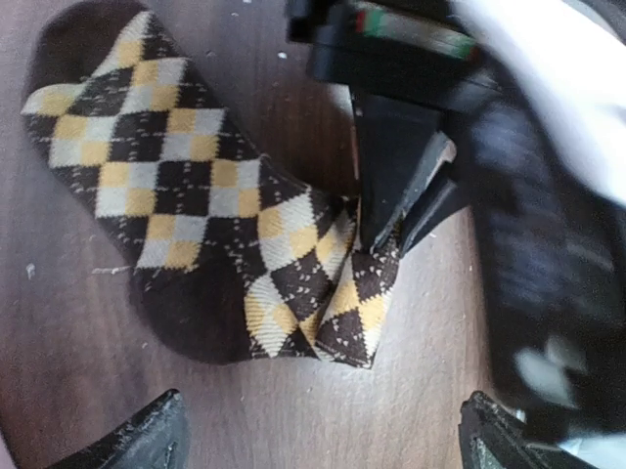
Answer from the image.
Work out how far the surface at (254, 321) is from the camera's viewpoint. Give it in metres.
0.140 m
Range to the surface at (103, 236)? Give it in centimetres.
12.2 cm
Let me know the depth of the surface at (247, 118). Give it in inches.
5.6 in
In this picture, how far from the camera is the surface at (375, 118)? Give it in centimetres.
8.0 cm
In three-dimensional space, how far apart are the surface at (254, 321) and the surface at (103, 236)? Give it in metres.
0.078 m
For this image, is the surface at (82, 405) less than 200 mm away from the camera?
Yes
